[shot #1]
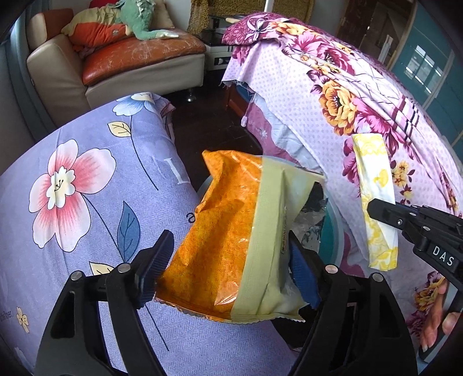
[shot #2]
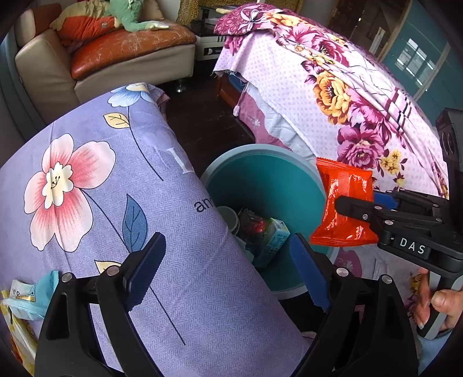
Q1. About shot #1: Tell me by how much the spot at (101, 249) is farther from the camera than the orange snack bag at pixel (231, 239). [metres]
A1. 0.039m, approximately.

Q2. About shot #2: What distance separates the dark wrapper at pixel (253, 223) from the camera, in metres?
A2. About 0.406m.

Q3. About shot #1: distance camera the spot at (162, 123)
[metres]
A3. Estimated at 0.228m.

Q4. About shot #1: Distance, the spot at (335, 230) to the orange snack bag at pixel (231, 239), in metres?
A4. They're about 0.227m apart.

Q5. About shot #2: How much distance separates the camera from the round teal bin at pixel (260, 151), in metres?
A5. I'd say 0.286m.

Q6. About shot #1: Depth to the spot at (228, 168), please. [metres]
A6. 0.121m, roughly.

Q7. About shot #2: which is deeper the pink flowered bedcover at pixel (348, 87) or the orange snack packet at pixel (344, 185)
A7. The pink flowered bedcover is farther.

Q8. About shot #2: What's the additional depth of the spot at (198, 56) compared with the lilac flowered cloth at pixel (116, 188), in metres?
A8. 0.800m, approximately.

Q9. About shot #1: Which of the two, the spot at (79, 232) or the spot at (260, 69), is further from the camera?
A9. It would be the spot at (260, 69).

